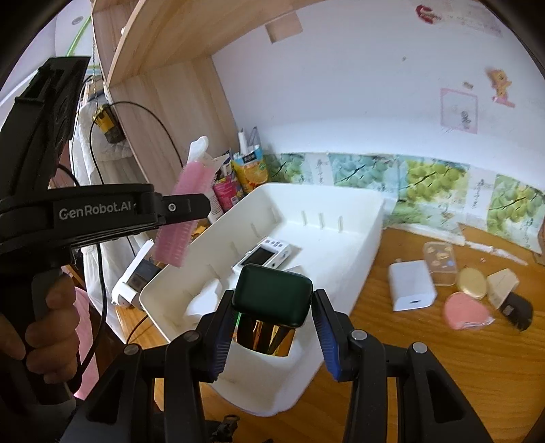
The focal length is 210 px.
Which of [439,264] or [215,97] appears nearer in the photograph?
[439,264]

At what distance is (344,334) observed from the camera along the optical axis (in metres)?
0.074

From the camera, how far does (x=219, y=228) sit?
0.348m

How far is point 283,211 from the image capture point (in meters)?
0.428

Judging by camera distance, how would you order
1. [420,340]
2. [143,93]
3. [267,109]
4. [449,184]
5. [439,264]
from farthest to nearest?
[267,109]
[143,93]
[449,184]
[439,264]
[420,340]

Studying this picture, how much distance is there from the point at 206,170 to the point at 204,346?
12.8 cm

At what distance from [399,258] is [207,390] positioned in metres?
0.325

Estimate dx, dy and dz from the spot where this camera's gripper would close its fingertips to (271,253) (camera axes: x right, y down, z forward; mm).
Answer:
(-8, -16, 207)

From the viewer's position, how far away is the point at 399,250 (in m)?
0.292

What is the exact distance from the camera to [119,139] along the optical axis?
33.6 cm

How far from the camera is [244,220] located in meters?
0.389

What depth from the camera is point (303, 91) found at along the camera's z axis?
1.186 feet

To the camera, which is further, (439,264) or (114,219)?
(439,264)

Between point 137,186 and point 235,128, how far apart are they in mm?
556

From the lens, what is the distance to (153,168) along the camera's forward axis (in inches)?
15.80

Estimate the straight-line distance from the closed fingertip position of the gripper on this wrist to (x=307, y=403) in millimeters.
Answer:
145

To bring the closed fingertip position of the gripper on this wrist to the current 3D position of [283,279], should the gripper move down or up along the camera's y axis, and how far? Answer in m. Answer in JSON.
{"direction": "up", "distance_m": 0.018}

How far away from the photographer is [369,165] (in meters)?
0.385

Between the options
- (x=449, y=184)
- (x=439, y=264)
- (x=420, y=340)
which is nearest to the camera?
(x=420, y=340)

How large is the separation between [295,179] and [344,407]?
514 mm

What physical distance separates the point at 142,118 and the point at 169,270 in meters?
0.352

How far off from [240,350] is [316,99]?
46.6 cm

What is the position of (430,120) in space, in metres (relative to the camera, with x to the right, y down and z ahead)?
(0.265, -0.208, 0.244)

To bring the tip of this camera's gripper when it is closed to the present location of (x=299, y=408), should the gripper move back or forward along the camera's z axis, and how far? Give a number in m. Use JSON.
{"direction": "forward", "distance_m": 0.040}

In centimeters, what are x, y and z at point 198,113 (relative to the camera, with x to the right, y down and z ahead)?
(-19.9, -32.8, 44.2)

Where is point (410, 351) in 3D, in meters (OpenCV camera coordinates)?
(0.051, 0.042, 0.060)

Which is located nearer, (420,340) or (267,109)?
(420,340)
